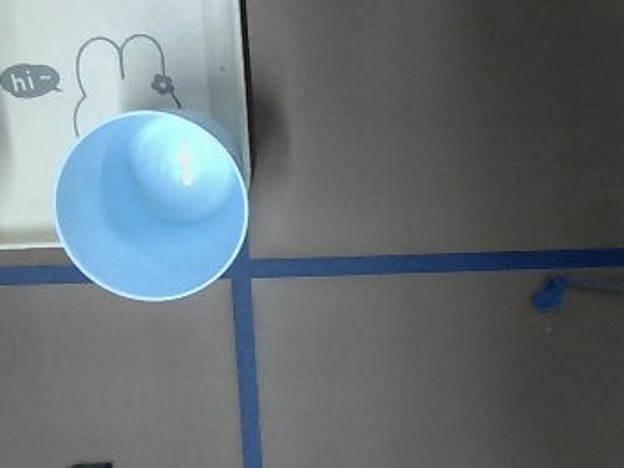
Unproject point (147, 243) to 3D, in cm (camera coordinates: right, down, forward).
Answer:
(-7.5, 0.4, 38.4)

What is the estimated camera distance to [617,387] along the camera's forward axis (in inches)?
17.35

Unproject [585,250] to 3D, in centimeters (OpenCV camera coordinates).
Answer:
(13.6, 0.8, 41.9)

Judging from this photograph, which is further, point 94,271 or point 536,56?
point 536,56

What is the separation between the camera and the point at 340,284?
42.6 cm

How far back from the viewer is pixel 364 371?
1.441 feet

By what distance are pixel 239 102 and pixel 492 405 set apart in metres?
0.206

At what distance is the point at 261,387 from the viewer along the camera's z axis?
443 millimetres

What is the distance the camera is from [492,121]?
401mm

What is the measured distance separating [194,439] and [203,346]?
0.054 metres

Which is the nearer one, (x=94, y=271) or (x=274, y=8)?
(x=94, y=271)

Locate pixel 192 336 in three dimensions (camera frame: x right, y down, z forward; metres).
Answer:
(-0.061, 0.053, 0.435)

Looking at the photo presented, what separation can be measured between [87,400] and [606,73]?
309 mm

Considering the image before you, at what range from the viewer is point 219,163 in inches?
15.92

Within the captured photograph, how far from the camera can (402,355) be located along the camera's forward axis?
43.6 cm

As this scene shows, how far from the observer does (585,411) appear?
1.458ft

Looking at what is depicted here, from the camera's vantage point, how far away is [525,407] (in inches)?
17.49

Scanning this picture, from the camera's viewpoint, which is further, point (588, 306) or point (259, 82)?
point (588, 306)

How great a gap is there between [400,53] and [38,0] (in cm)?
17.1

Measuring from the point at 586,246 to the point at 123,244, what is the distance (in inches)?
8.88

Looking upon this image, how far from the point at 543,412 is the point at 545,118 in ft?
0.512

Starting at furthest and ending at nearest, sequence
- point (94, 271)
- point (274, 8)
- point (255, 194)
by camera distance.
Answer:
1. point (255, 194)
2. point (274, 8)
3. point (94, 271)

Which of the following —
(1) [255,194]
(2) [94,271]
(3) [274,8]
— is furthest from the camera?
(1) [255,194]
